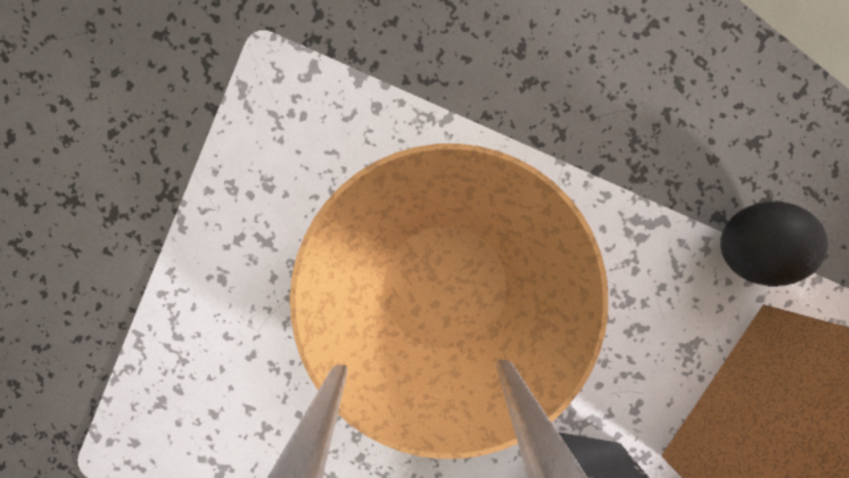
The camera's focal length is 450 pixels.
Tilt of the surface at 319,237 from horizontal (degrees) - 57 degrees
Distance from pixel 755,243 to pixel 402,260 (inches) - 6 in
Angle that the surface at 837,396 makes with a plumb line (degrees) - 0 degrees
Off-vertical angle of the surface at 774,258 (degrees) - 53 degrees
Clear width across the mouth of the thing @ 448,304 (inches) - 5 in
